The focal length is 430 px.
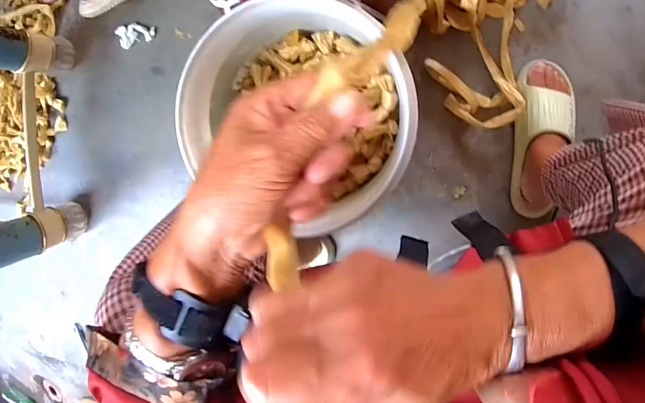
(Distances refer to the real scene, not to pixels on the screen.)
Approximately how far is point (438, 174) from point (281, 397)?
576 millimetres

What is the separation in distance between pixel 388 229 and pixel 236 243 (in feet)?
1.615

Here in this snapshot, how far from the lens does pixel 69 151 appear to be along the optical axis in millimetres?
785

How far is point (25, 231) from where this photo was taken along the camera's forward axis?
0.629 m

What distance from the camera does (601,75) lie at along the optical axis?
0.591 m

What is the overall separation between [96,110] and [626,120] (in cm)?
90.1

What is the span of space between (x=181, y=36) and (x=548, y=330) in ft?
2.380

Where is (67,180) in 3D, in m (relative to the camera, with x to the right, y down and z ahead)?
(-0.553, -0.020, 0.798)

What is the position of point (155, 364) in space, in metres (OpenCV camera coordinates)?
(-0.104, 0.103, 0.236)

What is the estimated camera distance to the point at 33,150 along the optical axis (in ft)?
2.226

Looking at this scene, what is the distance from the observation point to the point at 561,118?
56.0 centimetres

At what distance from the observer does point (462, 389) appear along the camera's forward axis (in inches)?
6.57

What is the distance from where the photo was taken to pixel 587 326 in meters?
0.168

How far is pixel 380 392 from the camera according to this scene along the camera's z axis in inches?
5.83

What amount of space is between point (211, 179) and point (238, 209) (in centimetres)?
2.1

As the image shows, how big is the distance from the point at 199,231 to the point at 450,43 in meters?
0.558

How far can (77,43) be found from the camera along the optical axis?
0.736 meters

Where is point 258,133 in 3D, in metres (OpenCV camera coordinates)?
(-0.034, -0.035, 0.221)
